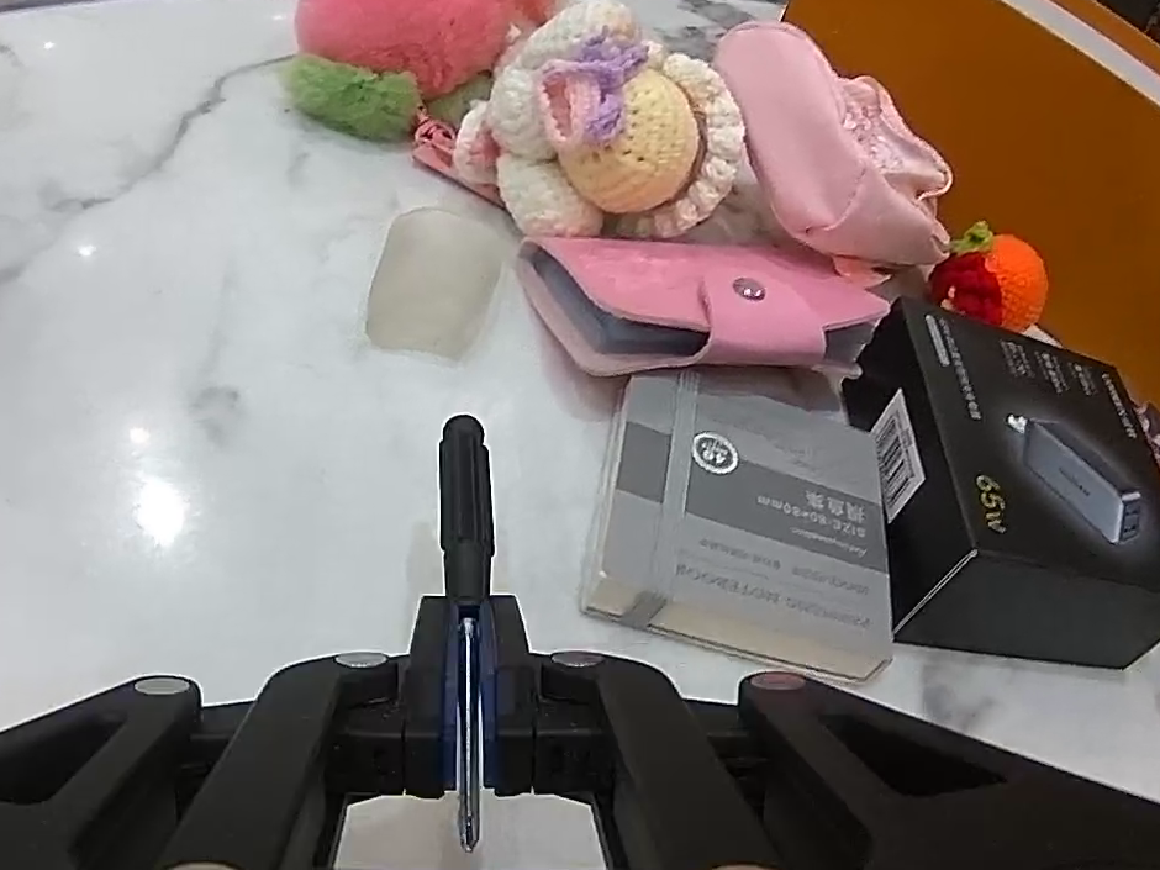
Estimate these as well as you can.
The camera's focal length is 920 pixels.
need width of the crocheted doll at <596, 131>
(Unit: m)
0.084 metres.

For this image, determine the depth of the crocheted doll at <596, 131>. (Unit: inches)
10.6 inches.

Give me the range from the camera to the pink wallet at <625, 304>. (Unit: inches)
9.9 inches.

